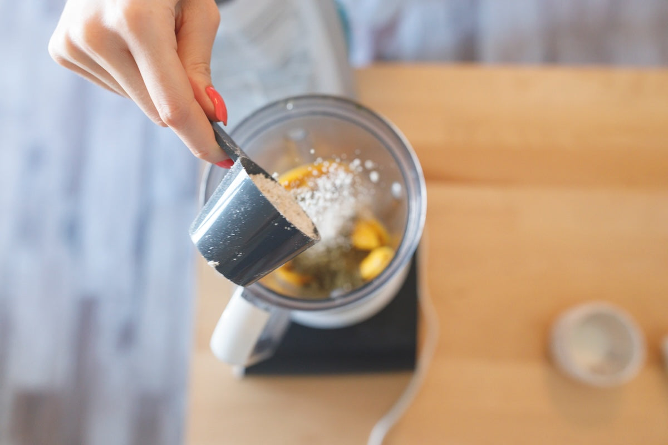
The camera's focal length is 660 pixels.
Q1. Hey, which is nearer the camera, the gray measuring cup or the black blender base?
Options: the gray measuring cup | the black blender base
A1. the gray measuring cup

Q2. Check: the spot at column 354, row 118 nearer than 20 centimeters to camera?
Options: No | Yes
A2. No

Q3. In this picture, how far from the camera is the blender?
Options: 48.9 centimeters | 102.1 centimeters | 70.7 centimeters | 147.6 centimeters
A3. 48.9 centimeters

Q4. is the spot at column 306, row 53 closer than 27 centimeters to the camera
Options: No | Yes
A4. No

Q5. The spot at column 373, row 157: more than 20 centimeters from the lens or not?
Options: Yes | No
A5. Yes

Q6. Next, the distance between the black blender base at column 353, row 341 and the gray measuring cup at column 246, row 222.
Options: 13.6 centimeters | 23.1 centimeters | 8.0 centimeters
A6. 23.1 centimeters

